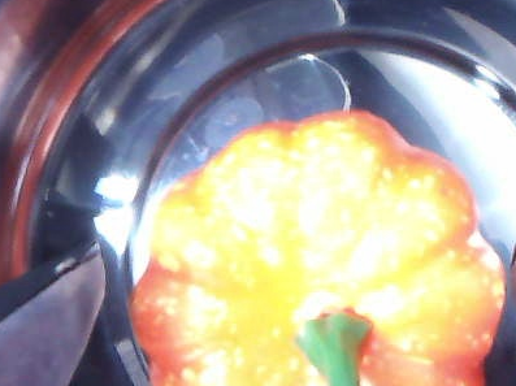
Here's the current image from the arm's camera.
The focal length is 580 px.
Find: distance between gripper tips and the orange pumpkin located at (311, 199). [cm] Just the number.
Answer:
3.1
